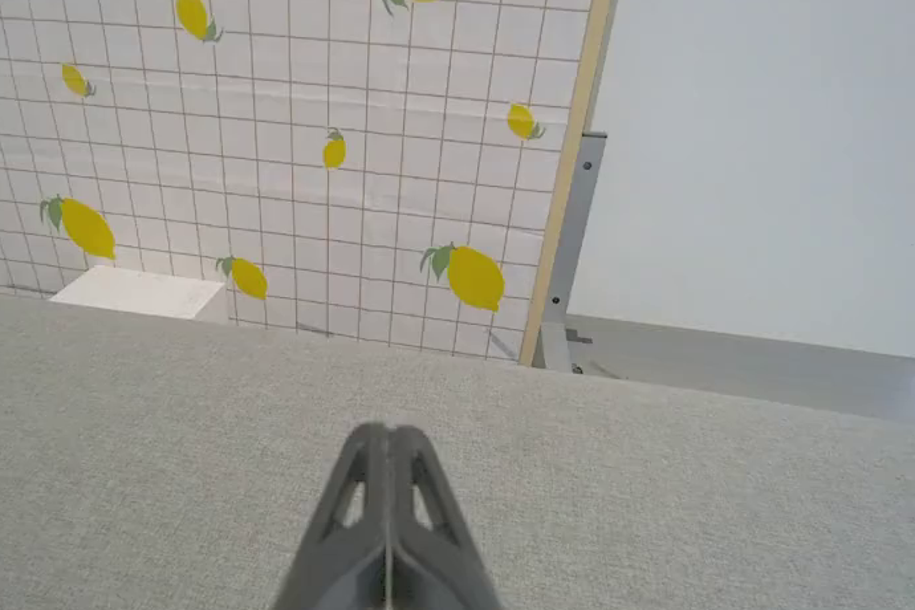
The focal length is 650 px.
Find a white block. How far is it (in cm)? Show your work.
Position in the image: (120, 289)
Opposite edges: (70, 282), (225, 303)
Size in pixels = sqrt((225 - 70)**2 + (303 - 282)**2) = 156 px
Actual size ~ 23.9 cm
Distance = focal length * actual size / size in pixels = 650 * 23.9 / 156 = 99.6 cm
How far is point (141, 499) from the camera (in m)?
0.294
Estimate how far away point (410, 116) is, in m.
0.797
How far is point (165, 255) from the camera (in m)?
0.978
